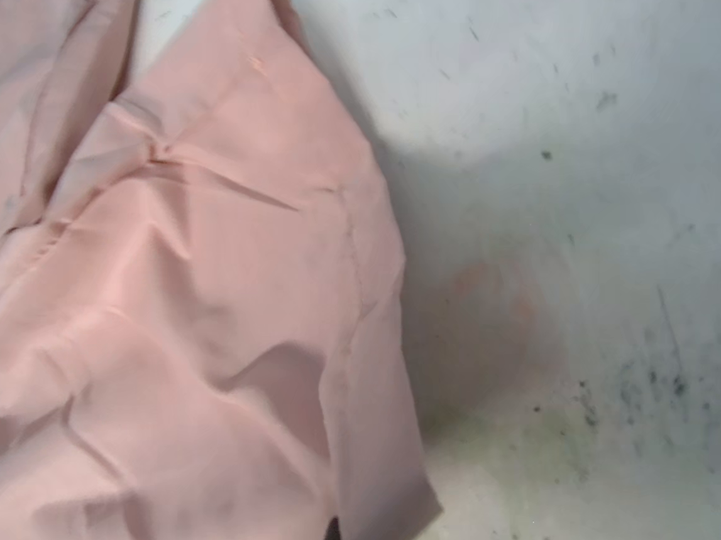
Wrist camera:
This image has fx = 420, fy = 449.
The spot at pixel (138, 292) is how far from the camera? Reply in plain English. The camera sees the spot at pixel (138, 292) at a depth of 180 mm.
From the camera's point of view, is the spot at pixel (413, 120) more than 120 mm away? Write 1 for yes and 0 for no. 1
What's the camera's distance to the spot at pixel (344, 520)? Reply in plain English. The distance between the camera and the spot at pixel (344, 520) comes out to 88 mm.
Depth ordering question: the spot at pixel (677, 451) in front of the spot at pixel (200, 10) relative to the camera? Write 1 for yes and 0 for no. 1
